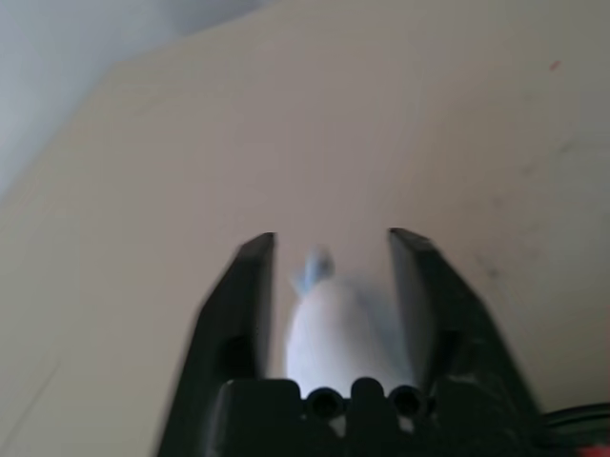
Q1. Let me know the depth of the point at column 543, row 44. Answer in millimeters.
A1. Around 307mm

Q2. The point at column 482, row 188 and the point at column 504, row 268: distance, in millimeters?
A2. Around 64mm

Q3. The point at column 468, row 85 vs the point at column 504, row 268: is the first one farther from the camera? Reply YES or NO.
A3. YES

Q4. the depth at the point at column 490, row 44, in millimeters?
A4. Around 337mm

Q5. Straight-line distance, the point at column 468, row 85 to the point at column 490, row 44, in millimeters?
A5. Around 53mm

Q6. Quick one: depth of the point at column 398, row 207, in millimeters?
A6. Around 285mm

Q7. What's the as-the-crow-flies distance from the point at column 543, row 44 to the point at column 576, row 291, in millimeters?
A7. Around 220mm

